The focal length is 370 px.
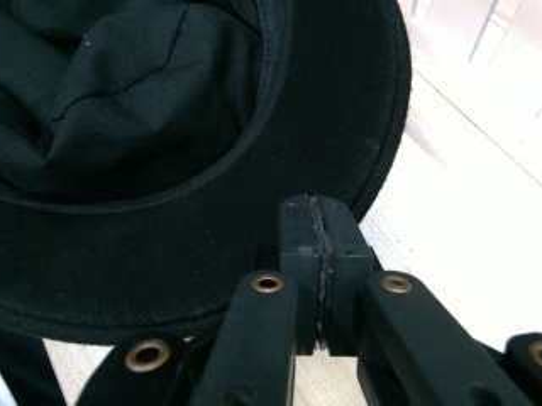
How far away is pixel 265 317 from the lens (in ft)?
0.20

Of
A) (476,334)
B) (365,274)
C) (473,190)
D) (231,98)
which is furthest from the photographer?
(231,98)

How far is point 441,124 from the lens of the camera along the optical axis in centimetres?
18.9

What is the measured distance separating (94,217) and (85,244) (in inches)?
0.58

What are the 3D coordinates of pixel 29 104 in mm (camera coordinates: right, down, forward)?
(-128, -53, 197)

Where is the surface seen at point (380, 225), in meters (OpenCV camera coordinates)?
(0.051, 0.011, 0.169)

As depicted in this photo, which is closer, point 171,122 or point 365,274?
point 365,274

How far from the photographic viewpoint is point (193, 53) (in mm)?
196

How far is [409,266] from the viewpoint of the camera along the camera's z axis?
0.529 feet

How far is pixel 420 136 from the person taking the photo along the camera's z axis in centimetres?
18.7

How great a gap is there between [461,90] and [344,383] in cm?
15.9

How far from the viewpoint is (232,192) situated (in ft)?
0.58

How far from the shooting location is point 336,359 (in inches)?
5.83

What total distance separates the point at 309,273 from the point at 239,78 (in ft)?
0.49

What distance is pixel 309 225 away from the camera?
88mm

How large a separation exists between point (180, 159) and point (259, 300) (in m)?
0.14

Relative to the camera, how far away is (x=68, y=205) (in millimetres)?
184

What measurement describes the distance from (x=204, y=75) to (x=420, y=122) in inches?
4.54

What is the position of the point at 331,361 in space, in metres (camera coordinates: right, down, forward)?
(0.024, 0.064, 0.148)

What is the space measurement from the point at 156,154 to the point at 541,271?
18.7cm

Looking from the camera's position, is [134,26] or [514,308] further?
[134,26]

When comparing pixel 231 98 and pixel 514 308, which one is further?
pixel 231 98

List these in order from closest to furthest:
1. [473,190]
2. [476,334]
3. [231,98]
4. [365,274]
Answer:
[365,274]
[476,334]
[473,190]
[231,98]
